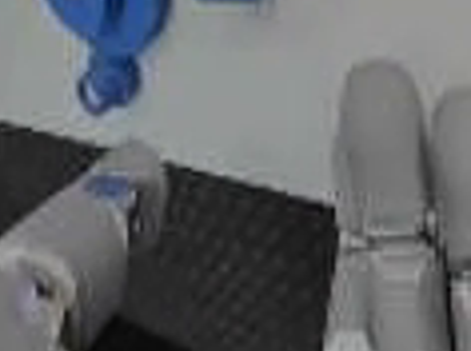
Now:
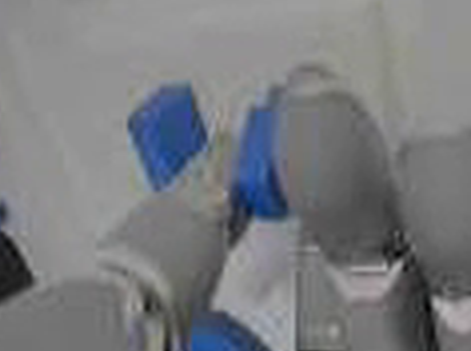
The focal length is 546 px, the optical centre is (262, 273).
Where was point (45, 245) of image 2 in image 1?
out of view
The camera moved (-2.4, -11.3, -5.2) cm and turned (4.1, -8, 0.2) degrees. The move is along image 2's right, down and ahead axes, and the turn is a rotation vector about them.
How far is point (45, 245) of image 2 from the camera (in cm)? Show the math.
Match in image 1: out of view, so can't triangulate
Estimated depth ≈ 29.5 cm
